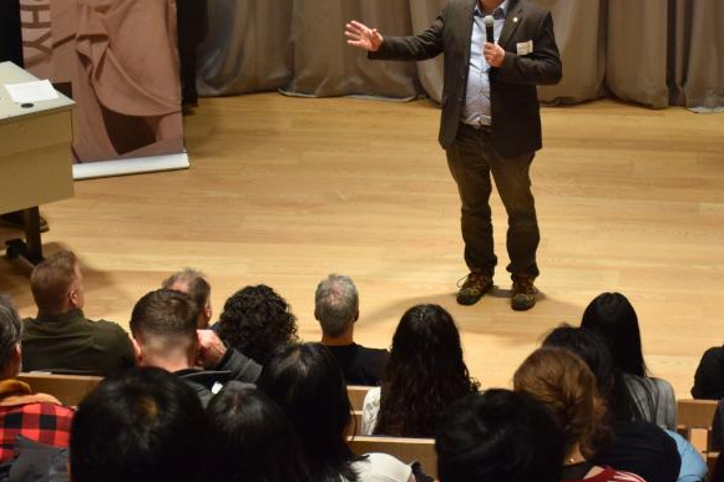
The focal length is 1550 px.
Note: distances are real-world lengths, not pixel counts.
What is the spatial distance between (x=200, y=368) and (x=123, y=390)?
2332 millimetres

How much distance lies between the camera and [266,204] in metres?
7.53

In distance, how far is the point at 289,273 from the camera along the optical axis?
6.74 metres

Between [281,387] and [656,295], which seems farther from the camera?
[656,295]

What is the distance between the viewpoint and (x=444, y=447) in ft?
7.74

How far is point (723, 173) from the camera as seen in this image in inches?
304

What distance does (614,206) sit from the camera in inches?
289

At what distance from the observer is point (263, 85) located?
937cm

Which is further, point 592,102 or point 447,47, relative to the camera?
point 592,102

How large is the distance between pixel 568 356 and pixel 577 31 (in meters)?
5.56

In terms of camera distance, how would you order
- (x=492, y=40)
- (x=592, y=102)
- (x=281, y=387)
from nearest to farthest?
(x=281, y=387) → (x=492, y=40) → (x=592, y=102)

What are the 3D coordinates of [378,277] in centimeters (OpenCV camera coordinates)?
(7, 15, 670)

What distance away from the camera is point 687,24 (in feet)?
29.1

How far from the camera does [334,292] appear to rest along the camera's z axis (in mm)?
4708

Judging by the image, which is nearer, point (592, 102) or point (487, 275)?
point (487, 275)

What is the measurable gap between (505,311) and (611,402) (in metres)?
2.21

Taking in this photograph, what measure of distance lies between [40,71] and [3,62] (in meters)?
0.32

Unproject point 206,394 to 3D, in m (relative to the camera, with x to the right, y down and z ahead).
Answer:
(-0.39, 0.38, 3.95)

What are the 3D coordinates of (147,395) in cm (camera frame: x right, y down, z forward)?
(-29, 21, 216)

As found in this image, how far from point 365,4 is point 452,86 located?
3136 millimetres

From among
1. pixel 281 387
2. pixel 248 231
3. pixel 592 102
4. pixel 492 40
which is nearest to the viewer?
pixel 281 387

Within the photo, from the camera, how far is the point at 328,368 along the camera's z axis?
3386 mm

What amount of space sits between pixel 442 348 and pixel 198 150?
14.5 feet
